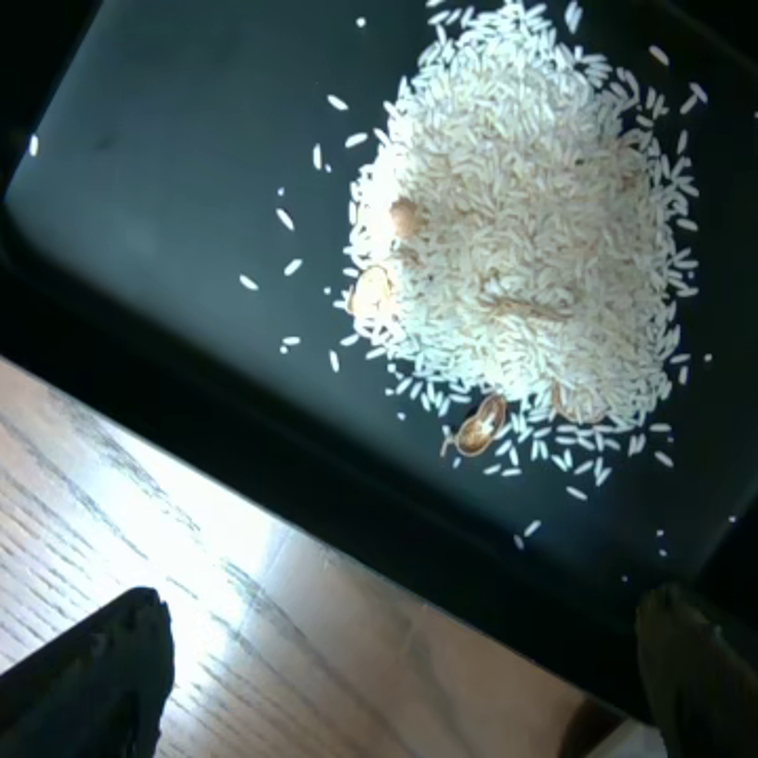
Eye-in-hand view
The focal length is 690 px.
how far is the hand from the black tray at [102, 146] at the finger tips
16.9 cm.
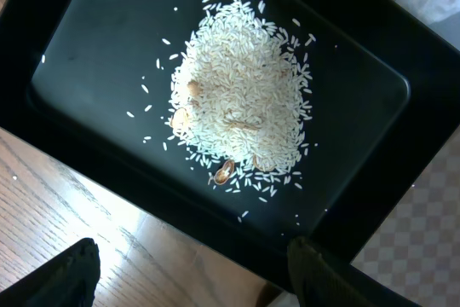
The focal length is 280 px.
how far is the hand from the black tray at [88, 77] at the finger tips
15.7 cm.
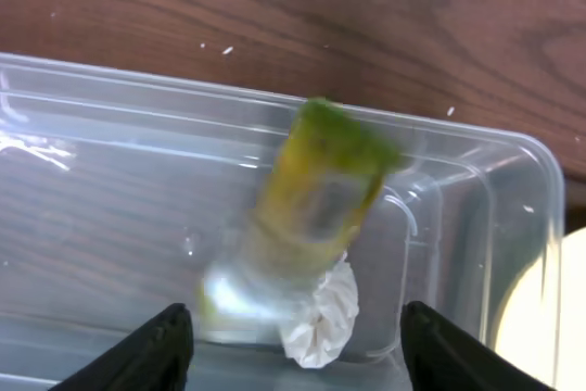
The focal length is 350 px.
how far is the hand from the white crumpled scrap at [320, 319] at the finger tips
10.4 cm.
